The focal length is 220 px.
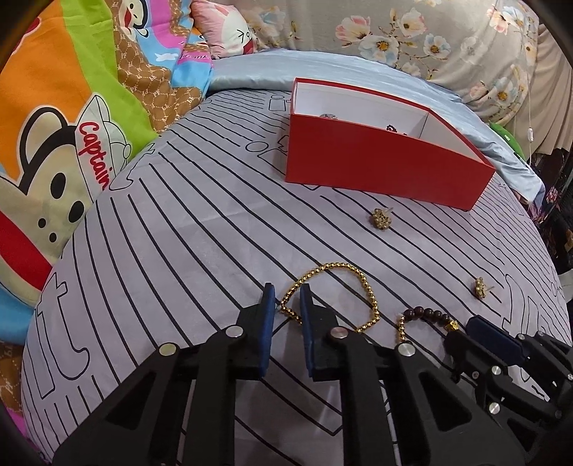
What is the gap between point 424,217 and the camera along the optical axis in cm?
18.3

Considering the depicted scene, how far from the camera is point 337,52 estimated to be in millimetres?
868

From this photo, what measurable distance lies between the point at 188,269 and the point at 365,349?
4.52 inches

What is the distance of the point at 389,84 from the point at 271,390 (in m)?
0.81

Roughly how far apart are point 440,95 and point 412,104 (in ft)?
3.21

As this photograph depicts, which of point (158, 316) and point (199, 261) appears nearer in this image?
point (158, 316)

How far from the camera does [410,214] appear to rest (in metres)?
0.18

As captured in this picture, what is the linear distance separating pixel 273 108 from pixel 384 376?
1.237ft

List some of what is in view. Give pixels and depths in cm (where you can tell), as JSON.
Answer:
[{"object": "gold bead chain", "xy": [331, 266]}, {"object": "bed", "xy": [179, 233], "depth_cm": 15.0}]

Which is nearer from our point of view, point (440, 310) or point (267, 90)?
point (440, 310)

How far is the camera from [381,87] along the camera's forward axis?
0.47 m

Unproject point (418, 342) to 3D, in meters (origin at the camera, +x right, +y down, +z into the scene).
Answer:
(0.083, 0.069, 0.108)

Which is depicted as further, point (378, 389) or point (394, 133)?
point (394, 133)

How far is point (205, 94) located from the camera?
39.1 cm

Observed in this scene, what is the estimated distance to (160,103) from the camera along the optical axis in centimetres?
33.3

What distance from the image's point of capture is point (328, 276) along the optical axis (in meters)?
0.14

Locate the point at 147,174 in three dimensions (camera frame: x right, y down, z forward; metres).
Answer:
(-0.147, -0.062, 0.193)

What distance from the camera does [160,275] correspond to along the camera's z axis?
0.417 ft
